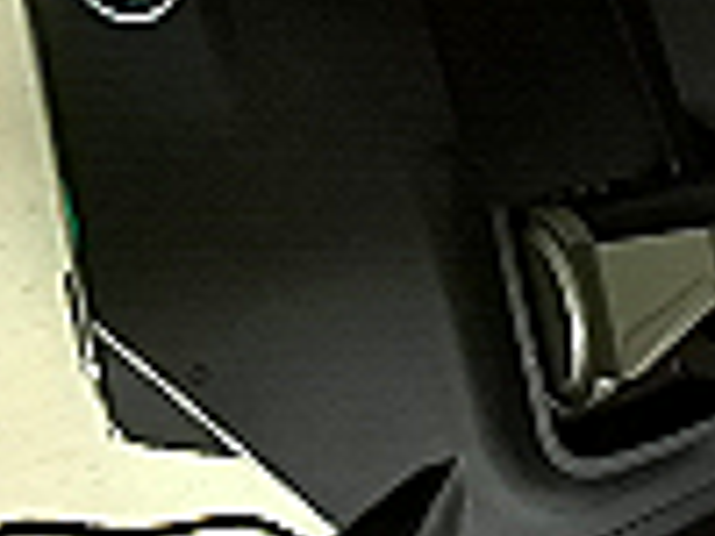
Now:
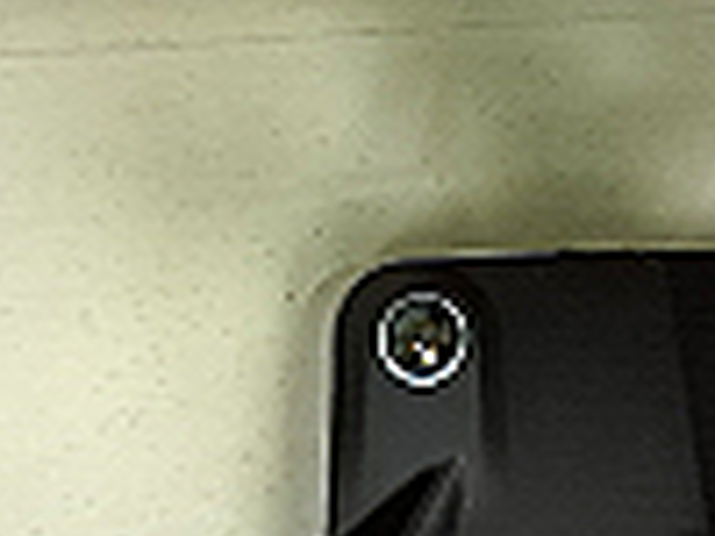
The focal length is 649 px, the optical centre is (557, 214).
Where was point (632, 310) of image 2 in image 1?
out of view
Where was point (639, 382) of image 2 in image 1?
[380, 17]
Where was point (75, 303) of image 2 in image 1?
out of view
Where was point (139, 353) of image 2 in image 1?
out of view
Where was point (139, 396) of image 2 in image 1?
out of view
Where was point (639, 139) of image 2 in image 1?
out of view
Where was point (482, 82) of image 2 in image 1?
out of view
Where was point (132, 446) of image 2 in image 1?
out of view
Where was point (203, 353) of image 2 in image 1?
out of view
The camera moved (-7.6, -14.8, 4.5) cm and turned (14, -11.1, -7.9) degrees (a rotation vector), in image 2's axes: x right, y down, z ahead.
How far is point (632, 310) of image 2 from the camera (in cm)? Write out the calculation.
Same point in image 1: out of view, so can't triangulate
Estimated depth ≈ 46.1 cm
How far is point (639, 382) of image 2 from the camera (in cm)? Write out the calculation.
Same point in image 1: (380, 17)
Lens distortion: small
With the camera's turn undone = (380, 17) rotated by (-14, 11.1, 7.9) degrees = (531, 172)
Parallax in y = 172 − 382 = -210 px
Pixels from centre = 172 − 214 = -42 px
Depth = (focal length × move down − pixels from centre × move ahead) ÷ parallax = (649 × (-14.8) − (-42) × 4.5) ÷ (-210) = (-9605.2 − (-189)) ÷ (-210) = -9416.2 ÷ (-210) = 44.8 cm
